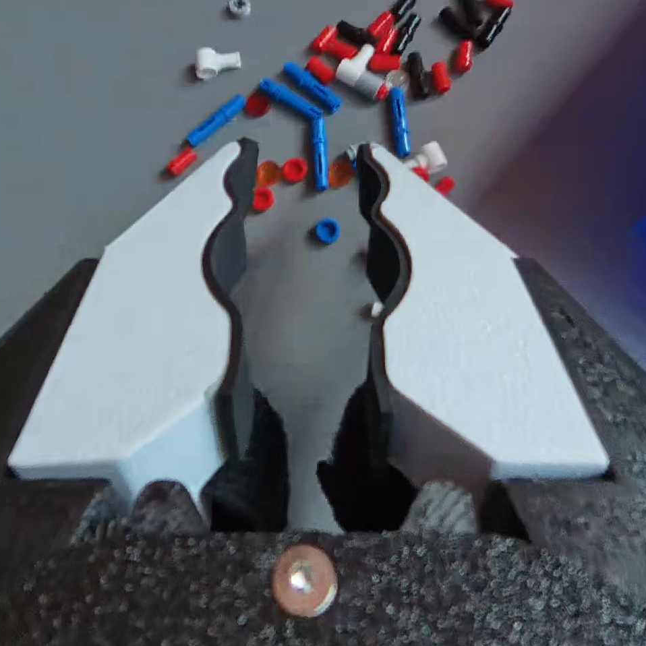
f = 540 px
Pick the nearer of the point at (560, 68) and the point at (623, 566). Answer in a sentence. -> Between the point at (560, 68) and the point at (623, 566), the one that comes first in depth is the point at (623, 566).
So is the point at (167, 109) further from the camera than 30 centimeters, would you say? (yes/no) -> no
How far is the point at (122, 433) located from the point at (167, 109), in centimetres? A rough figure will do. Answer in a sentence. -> The distance separating the point at (122, 433) and the point at (167, 109) is roughly 14 centimeters.
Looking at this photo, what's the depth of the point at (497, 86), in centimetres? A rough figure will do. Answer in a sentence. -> Measured from the camera, the point at (497, 86) is 17 centimeters away.
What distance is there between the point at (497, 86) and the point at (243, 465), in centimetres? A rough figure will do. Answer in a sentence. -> The actual distance between the point at (497, 86) and the point at (243, 465) is close to 15 centimeters.
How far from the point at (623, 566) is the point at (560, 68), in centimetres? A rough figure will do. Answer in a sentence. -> A string stretched from the point at (560, 68) to the point at (623, 566) would measure 17 centimeters.
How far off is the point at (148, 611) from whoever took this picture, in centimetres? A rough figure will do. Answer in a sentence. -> The camera is separated from the point at (148, 611) by 5 centimeters.
